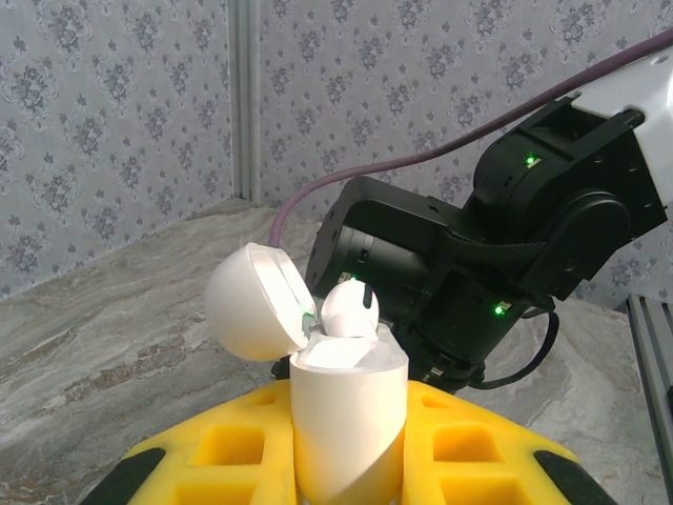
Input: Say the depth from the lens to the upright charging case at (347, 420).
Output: 66 millimetres.
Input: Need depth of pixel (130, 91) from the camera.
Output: 597 millimetres.
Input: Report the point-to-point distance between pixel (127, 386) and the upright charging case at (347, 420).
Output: 403 millimetres.
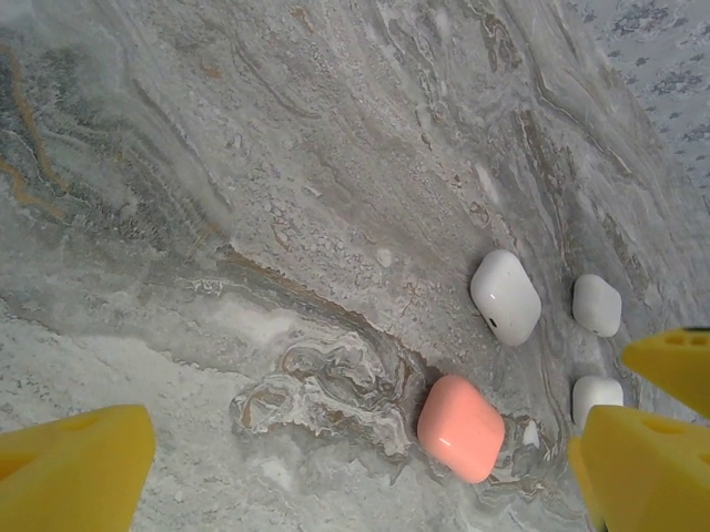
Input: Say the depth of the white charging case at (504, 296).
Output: 267 millimetres.
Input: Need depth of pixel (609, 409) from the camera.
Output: 84 millimetres.
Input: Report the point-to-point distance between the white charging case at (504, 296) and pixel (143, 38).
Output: 226 millimetres.
